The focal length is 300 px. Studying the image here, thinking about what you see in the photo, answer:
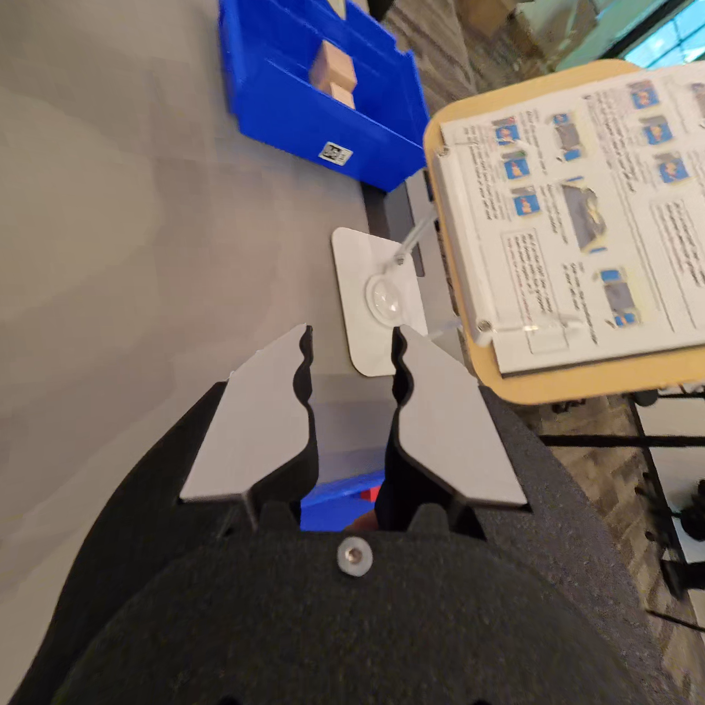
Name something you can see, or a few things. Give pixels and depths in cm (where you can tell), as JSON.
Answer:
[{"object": "small red cube", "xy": [371, 494]}, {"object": "bin", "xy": [305, 114], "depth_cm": 36.4}, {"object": "instruction sheet", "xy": [595, 213], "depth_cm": 29.2}]

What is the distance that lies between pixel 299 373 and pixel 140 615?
0.064 meters

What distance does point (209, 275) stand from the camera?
318 mm

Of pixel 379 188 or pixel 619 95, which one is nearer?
pixel 619 95

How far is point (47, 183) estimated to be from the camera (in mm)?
257

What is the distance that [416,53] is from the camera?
7.854ft

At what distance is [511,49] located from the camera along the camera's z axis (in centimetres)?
408.4

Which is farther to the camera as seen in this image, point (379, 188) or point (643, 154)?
point (379, 188)

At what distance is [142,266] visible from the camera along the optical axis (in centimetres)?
28.4

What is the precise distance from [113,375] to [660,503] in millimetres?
4724

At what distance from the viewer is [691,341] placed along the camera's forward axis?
260mm

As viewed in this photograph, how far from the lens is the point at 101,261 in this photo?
0.872 ft

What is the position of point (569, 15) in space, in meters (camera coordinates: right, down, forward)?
(2.941, -4.557, 4.006)

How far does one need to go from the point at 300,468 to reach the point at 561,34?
6715 mm

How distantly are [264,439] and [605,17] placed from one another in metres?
7.218

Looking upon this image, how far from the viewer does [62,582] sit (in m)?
0.208

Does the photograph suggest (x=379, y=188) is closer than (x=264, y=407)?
No

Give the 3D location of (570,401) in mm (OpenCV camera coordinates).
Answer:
(1746, 395, 2365)
